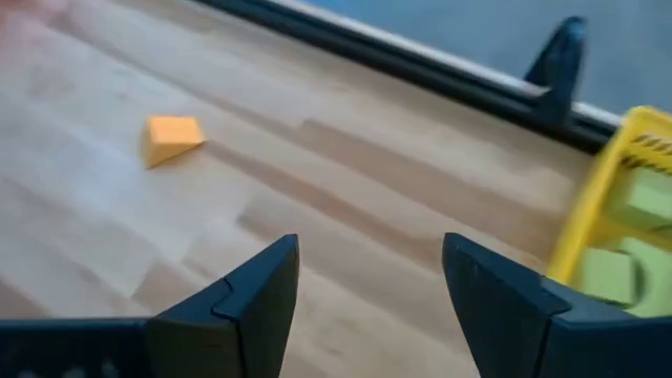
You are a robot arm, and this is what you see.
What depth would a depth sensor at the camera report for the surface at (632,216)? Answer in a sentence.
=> The distance from the camera to the surface at (632,216) comes out to 23.5 cm.
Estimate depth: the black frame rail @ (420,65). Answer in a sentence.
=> In this image, the depth of the black frame rail @ (420,65) is roughly 29.7 cm.
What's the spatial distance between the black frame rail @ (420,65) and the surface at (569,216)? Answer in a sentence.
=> Between the black frame rail @ (420,65) and the surface at (569,216), the distance is 17.4 cm.
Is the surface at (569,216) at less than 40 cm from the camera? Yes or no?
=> yes
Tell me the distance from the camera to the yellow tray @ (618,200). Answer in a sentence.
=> The depth of the yellow tray @ (618,200) is 24.2 cm.
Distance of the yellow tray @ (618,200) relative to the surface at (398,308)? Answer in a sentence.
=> Taking depth into account, the surface at (398,308) and the yellow tray @ (618,200) are 17.7 cm apart.
